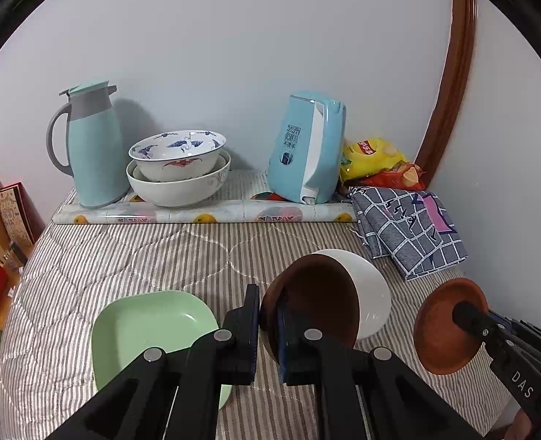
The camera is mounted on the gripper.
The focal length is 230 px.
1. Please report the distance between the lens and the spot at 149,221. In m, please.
0.339 m
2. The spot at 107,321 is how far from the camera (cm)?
17.9 cm
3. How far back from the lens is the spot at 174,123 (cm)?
42.5 cm
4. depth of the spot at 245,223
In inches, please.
15.0 in
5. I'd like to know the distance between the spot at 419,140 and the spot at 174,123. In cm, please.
67.5 cm
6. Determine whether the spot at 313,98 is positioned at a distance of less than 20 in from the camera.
Yes
